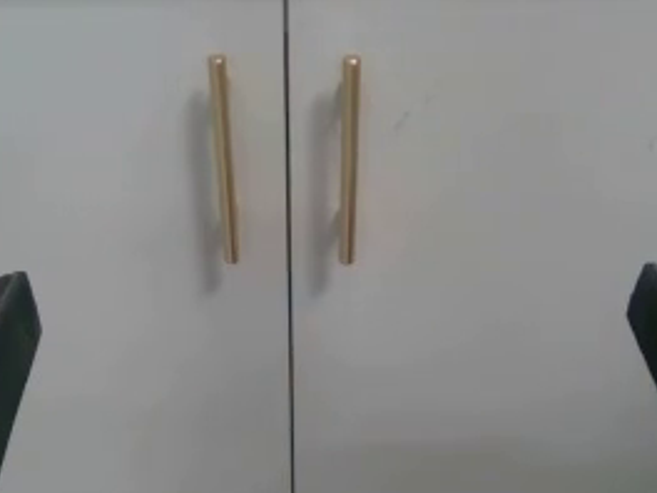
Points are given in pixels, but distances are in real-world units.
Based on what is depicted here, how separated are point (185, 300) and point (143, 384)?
0.093 meters

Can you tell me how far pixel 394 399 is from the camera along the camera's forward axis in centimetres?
65.2

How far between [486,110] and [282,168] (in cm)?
13.5

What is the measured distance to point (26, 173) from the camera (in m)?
0.529

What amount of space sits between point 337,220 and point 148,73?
0.158 metres

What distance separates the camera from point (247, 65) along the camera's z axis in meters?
0.501

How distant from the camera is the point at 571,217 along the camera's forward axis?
0.568m

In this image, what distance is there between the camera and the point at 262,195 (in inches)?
21.61

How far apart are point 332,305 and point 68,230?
0.197 m

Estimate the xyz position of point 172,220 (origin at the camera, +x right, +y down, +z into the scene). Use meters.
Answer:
(-0.108, -0.017, 0.554)

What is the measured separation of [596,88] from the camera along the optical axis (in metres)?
0.520

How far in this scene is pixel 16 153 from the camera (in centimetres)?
52.1

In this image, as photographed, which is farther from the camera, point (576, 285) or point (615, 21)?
point (576, 285)

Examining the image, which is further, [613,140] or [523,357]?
[523,357]

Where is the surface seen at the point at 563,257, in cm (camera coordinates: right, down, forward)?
(16.6, 1.0, 58.5)

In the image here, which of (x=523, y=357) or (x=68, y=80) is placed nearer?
(x=68, y=80)

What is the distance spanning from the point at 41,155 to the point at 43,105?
0.035m

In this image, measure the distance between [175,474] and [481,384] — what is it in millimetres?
277

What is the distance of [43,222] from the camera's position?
1.803 ft

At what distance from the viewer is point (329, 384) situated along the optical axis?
641 millimetres

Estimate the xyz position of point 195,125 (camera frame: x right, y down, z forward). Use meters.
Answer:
(-0.086, -0.075, 0.519)
